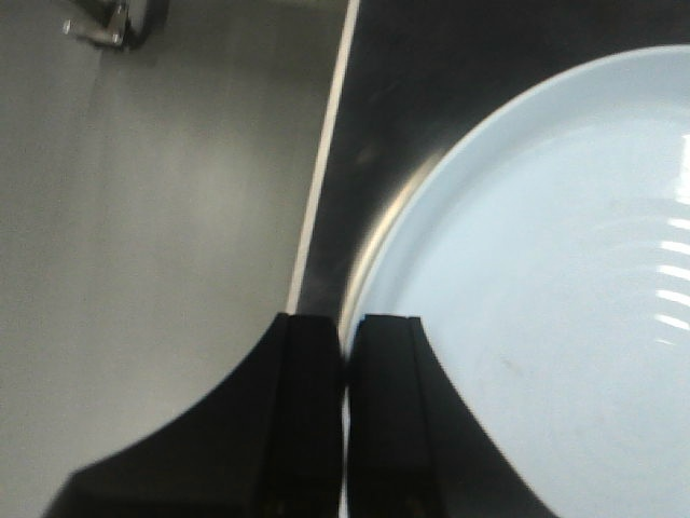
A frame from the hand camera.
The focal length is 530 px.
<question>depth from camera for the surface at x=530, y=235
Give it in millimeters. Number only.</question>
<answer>167</answer>
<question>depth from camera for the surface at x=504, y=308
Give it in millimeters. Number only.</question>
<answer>165</answer>
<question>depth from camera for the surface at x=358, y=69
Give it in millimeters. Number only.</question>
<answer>162</answer>
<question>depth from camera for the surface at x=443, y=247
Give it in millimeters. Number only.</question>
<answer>167</answer>
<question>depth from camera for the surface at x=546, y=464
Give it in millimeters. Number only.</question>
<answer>165</answer>
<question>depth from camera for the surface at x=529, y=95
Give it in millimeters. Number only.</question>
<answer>152</answer>
